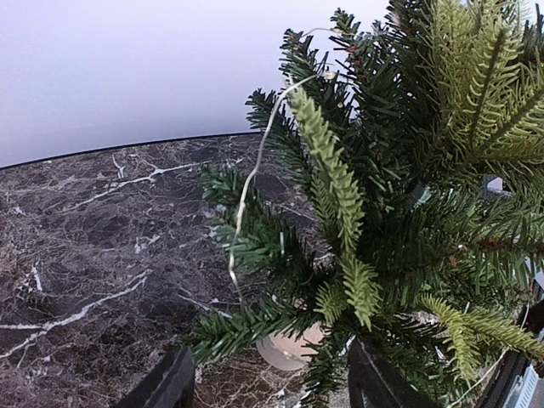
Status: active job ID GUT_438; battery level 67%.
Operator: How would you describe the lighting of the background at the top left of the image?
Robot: Bright, with a pale bluish-violet tint.
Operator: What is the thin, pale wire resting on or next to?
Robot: The wire is draped on the green branches, with part of it hanging beside them.
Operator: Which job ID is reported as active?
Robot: GUT_438
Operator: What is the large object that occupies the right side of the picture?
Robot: It is an artificial evergreen tree with green branches.
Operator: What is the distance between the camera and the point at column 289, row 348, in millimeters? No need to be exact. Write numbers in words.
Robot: two hundred seventy-six millimetres
